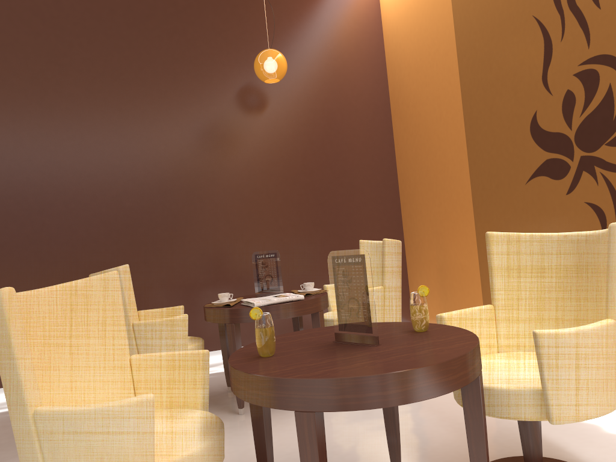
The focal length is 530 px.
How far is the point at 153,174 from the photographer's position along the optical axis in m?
4.96

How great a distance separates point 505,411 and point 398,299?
2.05 metres

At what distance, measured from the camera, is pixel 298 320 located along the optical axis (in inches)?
160

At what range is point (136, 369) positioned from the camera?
2.10 m

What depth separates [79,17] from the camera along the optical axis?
480cm

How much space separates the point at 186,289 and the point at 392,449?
10.4 ft

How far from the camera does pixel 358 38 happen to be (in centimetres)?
552

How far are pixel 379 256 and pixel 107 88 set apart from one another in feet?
9.49

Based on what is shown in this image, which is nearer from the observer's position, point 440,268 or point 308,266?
point 440,268

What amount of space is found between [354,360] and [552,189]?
205 cm

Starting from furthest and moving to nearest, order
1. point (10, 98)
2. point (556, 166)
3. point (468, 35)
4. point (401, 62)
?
point (401, 62) > point (10, 98) > point (468, 35) > point (556, 166)

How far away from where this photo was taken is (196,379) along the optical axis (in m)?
2.05

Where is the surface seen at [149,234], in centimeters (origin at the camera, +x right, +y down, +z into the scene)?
(-146, 3, 493)

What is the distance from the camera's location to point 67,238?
4.67 meters

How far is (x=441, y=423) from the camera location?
290 centimetres

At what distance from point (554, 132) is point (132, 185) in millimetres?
3550

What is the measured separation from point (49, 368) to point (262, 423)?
2.60ft

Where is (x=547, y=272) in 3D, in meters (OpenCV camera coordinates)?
(1.07, 0.18, 2.39)

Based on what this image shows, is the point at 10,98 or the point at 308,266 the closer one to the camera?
the point at 10,98

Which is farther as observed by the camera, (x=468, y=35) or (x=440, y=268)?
(x=440, y=268)

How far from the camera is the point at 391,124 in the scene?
555 cm

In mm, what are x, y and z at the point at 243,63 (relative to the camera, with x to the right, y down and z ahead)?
(-631, -1650, 5254)

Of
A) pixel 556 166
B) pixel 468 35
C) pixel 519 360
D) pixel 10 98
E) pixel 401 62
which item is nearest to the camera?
pixel 519 360
